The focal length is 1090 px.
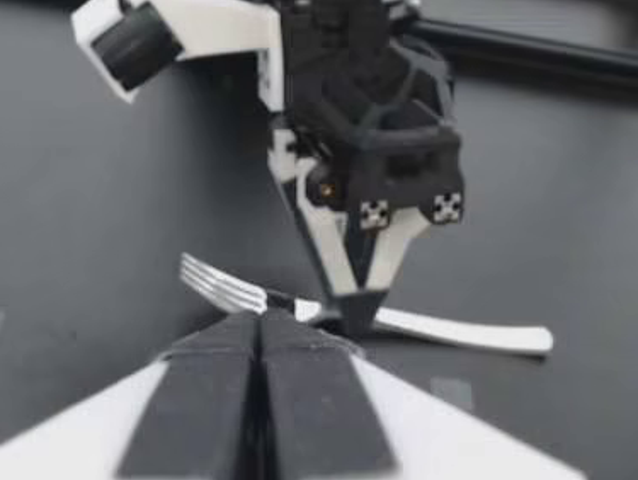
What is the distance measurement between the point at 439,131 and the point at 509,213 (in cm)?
21.9

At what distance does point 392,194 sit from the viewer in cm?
40.6

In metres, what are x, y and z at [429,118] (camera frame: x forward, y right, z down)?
(0.405, 0.041, -0.045)

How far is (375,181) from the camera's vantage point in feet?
1.310

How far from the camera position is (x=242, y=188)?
582mm

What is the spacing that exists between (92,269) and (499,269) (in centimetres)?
20.8

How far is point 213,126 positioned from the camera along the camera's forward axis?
0.625 metres

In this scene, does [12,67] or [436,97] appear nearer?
[436,97]

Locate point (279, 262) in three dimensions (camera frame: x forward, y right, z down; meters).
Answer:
(0.539, -0.019, 0.011)

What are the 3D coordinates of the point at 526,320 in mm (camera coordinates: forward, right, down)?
(538, 102, 40)

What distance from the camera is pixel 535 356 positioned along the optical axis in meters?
0.517

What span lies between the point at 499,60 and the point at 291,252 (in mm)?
276

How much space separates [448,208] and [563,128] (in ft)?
0.984

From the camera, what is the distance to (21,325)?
471mm

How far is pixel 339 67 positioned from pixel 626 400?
22.1cm

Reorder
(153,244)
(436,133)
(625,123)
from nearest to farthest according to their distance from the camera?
(436,133) < (153,244) < (625,123)

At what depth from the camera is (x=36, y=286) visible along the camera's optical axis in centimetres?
49.2

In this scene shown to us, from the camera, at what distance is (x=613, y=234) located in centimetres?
61.2

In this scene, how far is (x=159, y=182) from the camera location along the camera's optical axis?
1.876ft

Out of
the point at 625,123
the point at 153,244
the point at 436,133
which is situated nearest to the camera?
the point at 436,133

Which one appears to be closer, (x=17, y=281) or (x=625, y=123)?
(x=17, y=281)

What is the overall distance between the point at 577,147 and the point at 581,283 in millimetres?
138

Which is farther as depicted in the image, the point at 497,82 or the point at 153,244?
the point at 497,82
